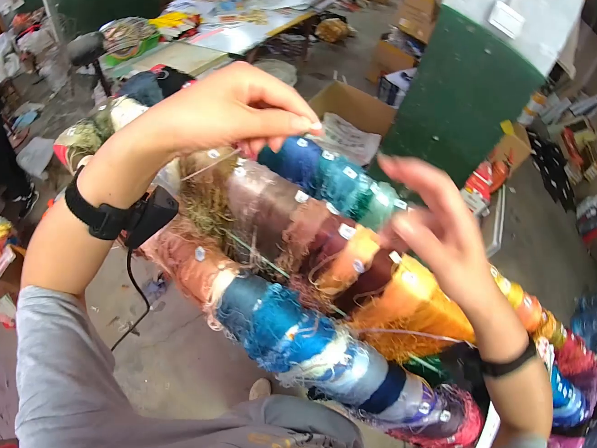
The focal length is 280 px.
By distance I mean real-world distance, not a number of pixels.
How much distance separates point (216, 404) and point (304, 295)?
946mm

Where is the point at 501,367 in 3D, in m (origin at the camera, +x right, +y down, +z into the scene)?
(0.224, 0.148, 0.211)

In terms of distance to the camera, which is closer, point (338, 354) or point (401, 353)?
point (338, 354)

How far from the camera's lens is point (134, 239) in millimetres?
256

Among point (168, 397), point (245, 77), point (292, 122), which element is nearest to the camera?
point (245, 77)

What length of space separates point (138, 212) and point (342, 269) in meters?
0.386

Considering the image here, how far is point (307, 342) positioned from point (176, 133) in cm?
41.3

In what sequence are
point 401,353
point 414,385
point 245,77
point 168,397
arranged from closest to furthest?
point 245,77, point 414,385, point 401,353, point 168,397

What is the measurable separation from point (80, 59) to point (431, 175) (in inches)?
57.60

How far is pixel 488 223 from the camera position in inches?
62.15

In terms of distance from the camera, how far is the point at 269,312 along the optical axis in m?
0.469

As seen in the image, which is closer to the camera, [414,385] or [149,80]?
[414,385]

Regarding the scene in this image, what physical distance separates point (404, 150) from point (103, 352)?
1204 mm

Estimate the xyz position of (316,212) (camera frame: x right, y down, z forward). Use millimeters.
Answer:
(34, -22, 522)

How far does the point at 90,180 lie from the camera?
17.1 centimetres

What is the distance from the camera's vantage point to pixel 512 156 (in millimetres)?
1325

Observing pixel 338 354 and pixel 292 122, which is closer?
pixel 292 122

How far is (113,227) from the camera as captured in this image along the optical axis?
0.687 feet

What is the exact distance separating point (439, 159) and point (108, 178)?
1158mm

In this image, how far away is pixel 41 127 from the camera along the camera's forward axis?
5.232ft

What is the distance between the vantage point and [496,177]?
4.414 feet

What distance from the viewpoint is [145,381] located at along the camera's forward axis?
1144 mm

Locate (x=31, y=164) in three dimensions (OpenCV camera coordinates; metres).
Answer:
(-1.639, -0.404, 1.122)
